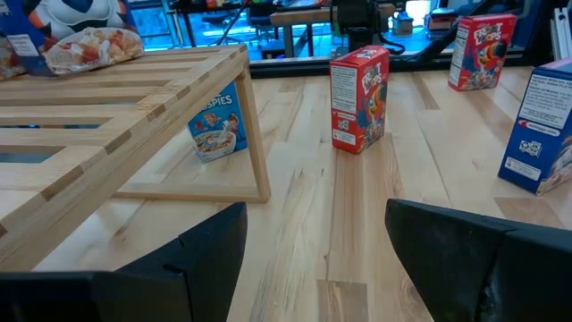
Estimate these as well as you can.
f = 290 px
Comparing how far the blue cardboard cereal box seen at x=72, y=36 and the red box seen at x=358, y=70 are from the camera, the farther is the red box.
